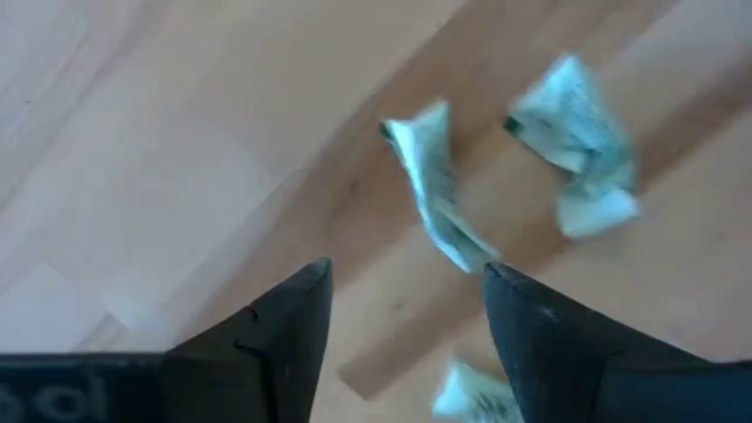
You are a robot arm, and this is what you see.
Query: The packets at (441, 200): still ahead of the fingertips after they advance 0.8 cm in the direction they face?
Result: yep
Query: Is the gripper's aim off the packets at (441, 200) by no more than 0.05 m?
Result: yep
